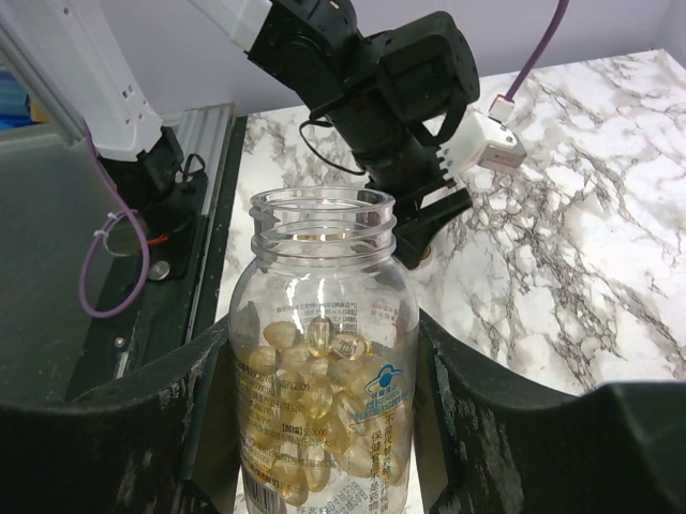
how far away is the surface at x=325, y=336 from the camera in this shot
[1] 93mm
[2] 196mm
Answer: [1] 93mm
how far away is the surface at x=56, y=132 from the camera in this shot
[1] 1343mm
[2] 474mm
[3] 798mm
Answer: [3] 798mm
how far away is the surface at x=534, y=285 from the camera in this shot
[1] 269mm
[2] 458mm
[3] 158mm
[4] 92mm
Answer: [2] 458mm
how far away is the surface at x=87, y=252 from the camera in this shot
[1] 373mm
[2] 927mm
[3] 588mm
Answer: [3] 588mm
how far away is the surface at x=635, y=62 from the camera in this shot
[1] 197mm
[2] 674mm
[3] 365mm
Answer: [2] 674mm
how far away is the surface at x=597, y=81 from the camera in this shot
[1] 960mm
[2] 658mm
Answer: [2] 658mm
